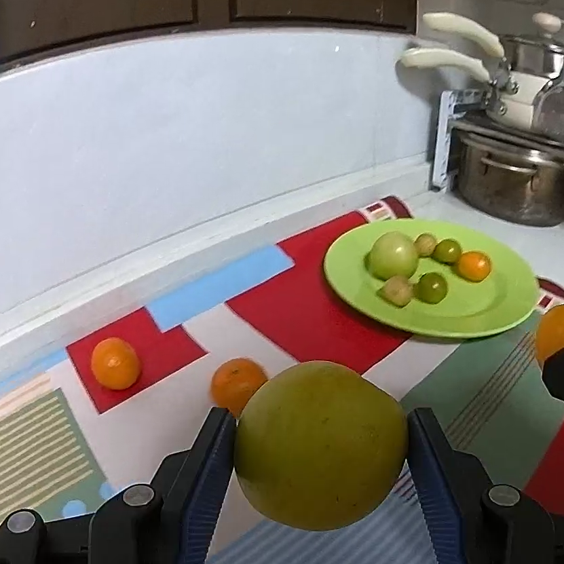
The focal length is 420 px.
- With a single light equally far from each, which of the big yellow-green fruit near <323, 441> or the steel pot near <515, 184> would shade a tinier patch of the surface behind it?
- the big yellow-green fruit
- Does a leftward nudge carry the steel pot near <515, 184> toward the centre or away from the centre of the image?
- toward the centre
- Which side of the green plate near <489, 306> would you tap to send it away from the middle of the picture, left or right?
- left
